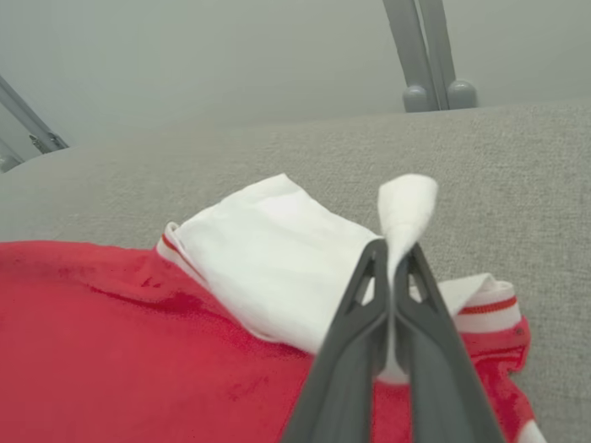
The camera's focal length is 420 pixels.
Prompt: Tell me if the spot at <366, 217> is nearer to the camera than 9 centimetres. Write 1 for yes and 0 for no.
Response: 0

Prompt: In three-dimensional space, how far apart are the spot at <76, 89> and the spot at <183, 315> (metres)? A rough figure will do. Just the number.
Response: 0.93

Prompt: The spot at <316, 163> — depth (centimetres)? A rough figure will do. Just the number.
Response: 29

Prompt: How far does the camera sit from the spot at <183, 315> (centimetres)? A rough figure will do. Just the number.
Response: 22

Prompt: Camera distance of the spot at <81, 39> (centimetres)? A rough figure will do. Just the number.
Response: 86

